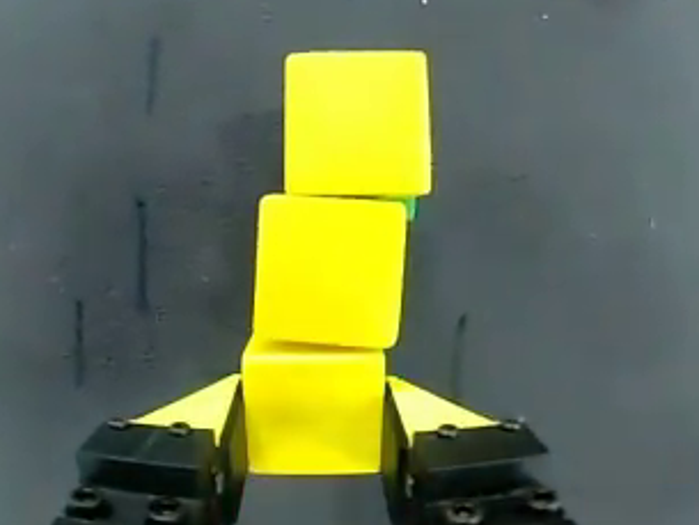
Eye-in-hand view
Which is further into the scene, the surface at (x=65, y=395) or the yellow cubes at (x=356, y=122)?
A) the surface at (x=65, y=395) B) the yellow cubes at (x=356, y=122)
A
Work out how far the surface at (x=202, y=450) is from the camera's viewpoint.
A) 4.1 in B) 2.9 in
B
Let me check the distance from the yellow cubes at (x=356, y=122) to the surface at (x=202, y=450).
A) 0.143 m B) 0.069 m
B
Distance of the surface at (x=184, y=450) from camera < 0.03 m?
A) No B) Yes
A
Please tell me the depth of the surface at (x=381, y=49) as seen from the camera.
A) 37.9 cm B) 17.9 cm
B
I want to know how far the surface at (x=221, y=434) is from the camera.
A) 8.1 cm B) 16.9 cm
A
